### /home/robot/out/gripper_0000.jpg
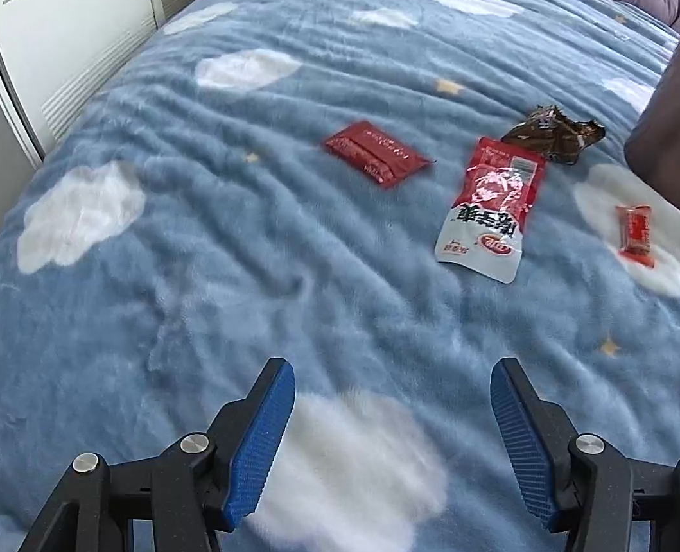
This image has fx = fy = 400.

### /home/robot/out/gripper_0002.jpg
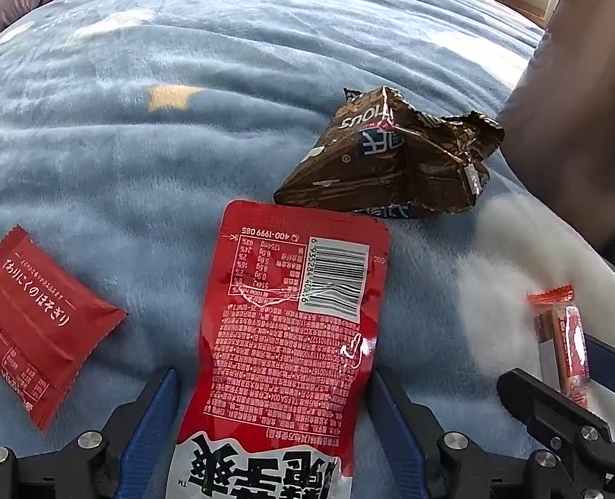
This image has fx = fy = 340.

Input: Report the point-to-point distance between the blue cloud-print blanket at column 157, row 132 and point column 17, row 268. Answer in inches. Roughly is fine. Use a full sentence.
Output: A straight line from the blue cloud-print blanket at column 157, row 132 to point column 17, row 268 would be 4 inches long.
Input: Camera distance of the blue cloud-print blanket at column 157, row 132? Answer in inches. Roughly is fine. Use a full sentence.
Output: The distance between the lens and the blue cloud-print blanket at column 157, row 132 is 6 inches.
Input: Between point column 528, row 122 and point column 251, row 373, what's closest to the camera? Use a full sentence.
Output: Point column 528, row 122 and point column 251, row 373 differ in depth, and the closer of them is point column 251, row 373.
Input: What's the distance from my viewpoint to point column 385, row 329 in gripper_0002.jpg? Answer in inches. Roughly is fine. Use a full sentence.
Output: From where the picture was taken, point column 385, row 329 in gripper_0002.jpg is about 4 inches away.
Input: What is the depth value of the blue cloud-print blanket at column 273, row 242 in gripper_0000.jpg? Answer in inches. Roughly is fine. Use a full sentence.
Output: From where the picture was taken, the blue cloud-print blanket at column 273, row 242 in gripper_0000.jpg is about 11 inches away.
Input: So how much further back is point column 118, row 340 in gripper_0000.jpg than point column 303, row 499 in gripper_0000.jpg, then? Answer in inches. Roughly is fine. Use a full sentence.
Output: Relative to the camera, point column 118, row 340 in gripper_0000.jpg is deeper than point column 303, row 499 in gripper_0000.jpg by 3 inches.
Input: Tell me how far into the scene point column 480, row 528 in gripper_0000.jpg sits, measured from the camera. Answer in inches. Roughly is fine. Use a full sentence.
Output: Seen from the camera, point column 480, row 528 in gripper_0000.jpg lies at a depth of 7 inches.
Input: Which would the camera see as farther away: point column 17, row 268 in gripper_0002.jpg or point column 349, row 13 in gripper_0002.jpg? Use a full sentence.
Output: Between point column 17, row 268 in gripper_0002.jpg and point column 349, row 13 in gripper_0002.jpg, the object deeper in the scene is point column 349, row 13 in gripper_0002.jpg.
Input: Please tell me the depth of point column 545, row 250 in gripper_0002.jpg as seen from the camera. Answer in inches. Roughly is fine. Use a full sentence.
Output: The z-distance from the camera to point column 545, row 250 in gripper_0002.jpg is 5 inches.
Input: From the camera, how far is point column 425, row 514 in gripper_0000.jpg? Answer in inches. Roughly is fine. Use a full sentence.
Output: The camera sees point column 425, row 514 in gripper_0000.jpg at a depth of 7 inches.
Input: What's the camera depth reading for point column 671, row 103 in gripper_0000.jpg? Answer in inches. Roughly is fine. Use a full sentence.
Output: From the lens, point column 671, row 103 in gripper_0000.jpg is about 10 inches away.
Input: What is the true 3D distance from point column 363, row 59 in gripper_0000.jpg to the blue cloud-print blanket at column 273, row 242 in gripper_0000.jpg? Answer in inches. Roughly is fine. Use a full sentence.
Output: Taking depth into account, point column 363, row 59 in gripper_0000.jpg and the blue cloud-print blanket at column 273, row 242 in gripper_0000.jpg are 11 inches apart.
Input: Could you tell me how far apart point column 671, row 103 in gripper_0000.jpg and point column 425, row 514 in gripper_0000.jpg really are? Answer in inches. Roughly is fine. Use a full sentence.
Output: The distance from point column 671, row 103 in gripper_0000.jpg to point column 425, row 514 in gripper_0000.jpg is 16 inches.
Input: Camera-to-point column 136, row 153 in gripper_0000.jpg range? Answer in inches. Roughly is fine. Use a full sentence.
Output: As far as I can tell, point column 136, row 153 in gripper_0000.jpg is 15 inches from the camera.
